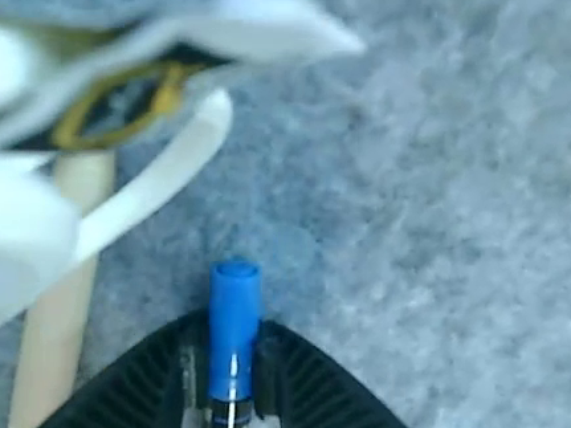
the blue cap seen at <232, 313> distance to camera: 0.11 m
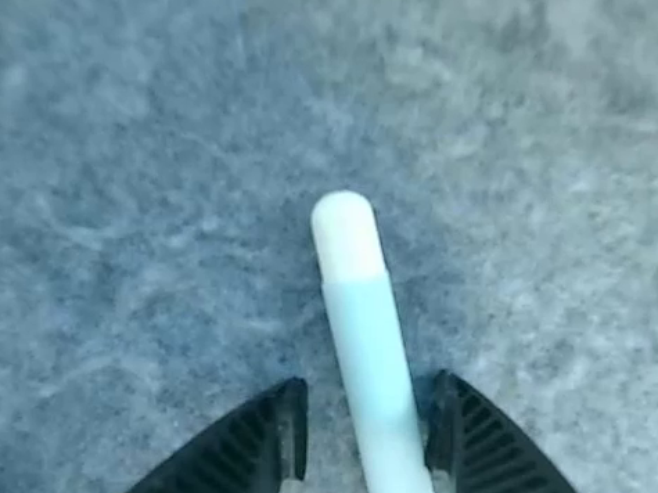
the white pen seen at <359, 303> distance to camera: 0.11 m
